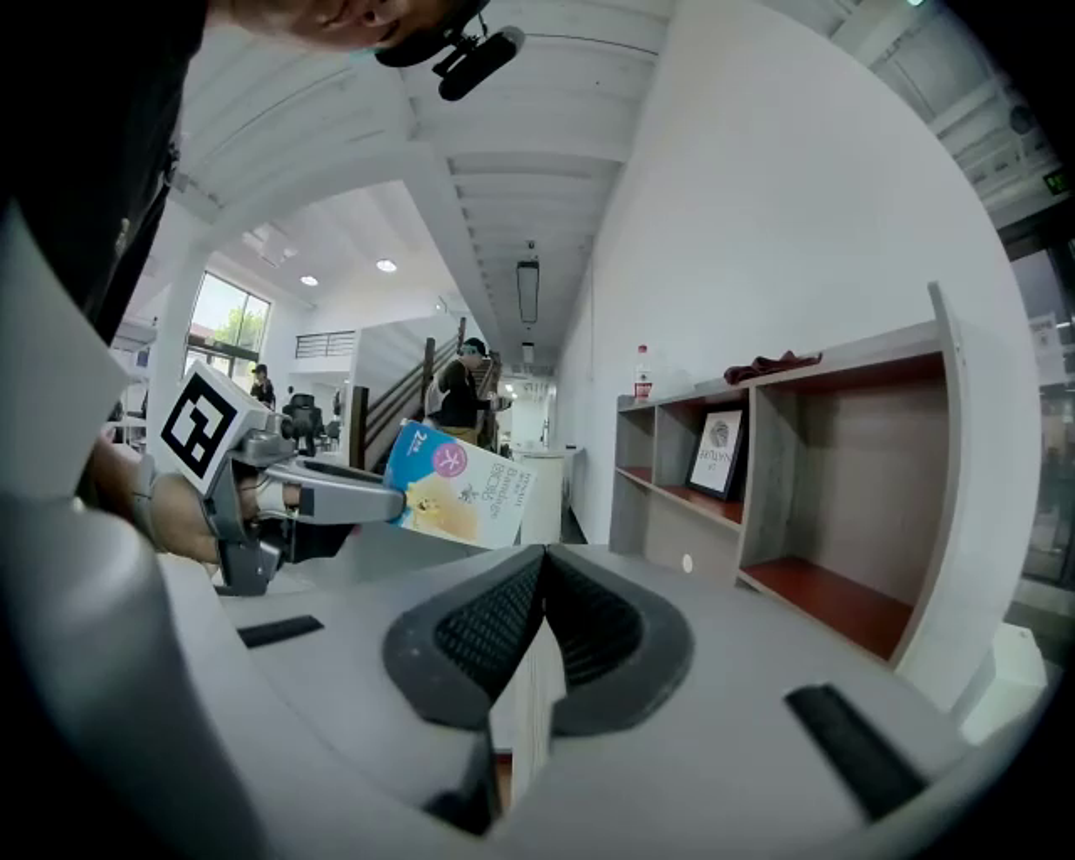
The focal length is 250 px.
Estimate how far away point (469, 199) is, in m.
1.630
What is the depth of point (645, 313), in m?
0.994
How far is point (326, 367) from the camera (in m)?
4.076
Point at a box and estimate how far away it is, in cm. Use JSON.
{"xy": [462, 487], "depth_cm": 20.5}
